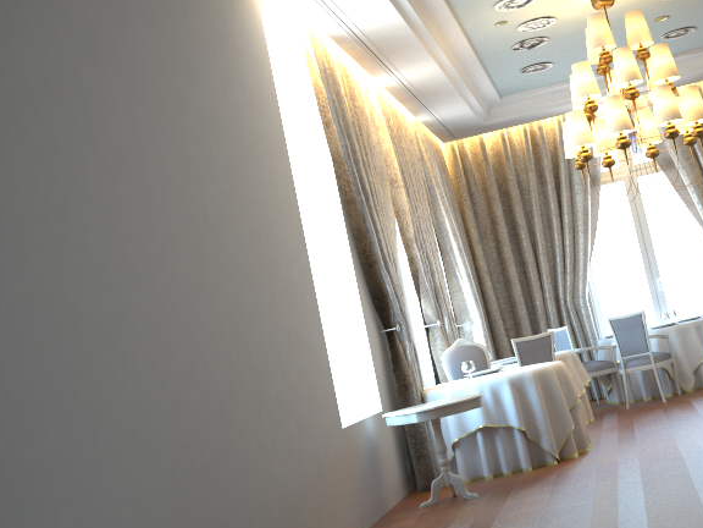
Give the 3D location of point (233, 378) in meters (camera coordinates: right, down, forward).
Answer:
(-0.65, 0.63, 6.13)

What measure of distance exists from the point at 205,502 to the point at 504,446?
4.52 metres

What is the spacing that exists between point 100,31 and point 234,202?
1.69 m

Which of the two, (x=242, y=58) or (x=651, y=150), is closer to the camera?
(x=242, y=58)

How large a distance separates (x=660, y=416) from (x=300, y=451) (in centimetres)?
563

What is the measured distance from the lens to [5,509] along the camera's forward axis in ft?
12.5

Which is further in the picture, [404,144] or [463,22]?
[404,144]

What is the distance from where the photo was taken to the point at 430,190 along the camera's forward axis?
46.4ft

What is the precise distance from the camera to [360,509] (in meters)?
8.06

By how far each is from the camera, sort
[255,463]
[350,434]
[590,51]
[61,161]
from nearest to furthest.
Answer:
[61,161], [255,463], [350,434], [590,51]

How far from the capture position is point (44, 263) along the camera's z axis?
4387mm

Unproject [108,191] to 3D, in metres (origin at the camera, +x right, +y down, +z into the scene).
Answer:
(-1.12, -0.34, 5.08)

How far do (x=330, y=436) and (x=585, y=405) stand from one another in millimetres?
5485

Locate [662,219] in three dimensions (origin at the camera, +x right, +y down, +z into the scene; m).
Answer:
(6.31, -0.90, 21.63)

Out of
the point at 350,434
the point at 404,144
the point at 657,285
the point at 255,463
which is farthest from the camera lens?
the point at 657,285

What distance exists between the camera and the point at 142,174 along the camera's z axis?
550 cm

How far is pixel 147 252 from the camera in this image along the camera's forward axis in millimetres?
5354

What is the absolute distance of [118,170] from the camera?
5.24m

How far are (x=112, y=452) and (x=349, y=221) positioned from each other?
17.3ft

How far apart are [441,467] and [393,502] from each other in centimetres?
74

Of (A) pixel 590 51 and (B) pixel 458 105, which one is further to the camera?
(B) pixel 458 105

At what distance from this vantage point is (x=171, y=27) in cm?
635

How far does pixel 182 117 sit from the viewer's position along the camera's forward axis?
6211 mm
